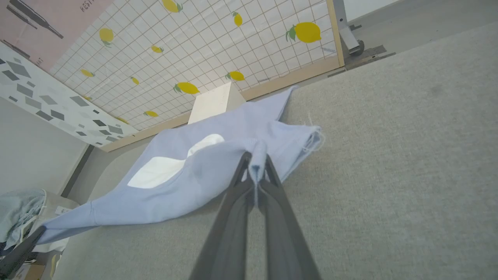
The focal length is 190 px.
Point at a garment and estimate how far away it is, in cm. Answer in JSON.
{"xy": [130, 205], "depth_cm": 30.9}
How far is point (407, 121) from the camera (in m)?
0.198
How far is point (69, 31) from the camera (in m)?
0.669
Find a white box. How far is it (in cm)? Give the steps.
Location: (222, 99)
Edge pixels: (191, 112), (239, 92)
Span in the image = √((239 − 191)² + (112 − 92)²) = 52 px
Actual span ≈ 23.0 cm
Distance from the camera = focal length × actual span ÷ span in the image = 190 × 23.0 ÷ 52 = 84.0 cm
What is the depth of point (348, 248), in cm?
16.4
